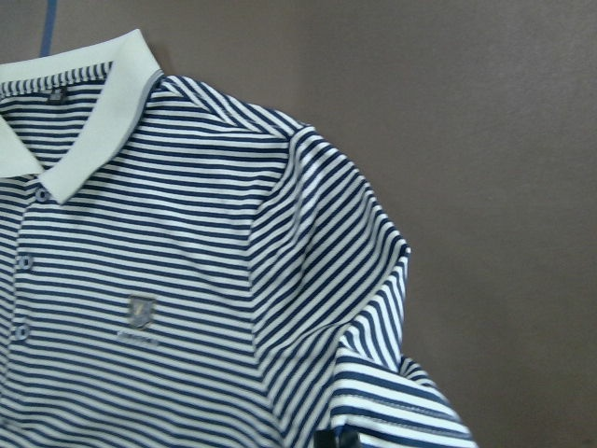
Query: Looking at this photo, what's the depth of the point at (423, 266)? [centimeters] Number only.
Result: 22.6
Query: Find the distance between the point at (112, 350) and the camera. [centimeters] Number only.
Result: 27.8
Query: Along the viewing direction, how far away is the point at (485, 411)? [centimeters] Number only.
Result: 20.7
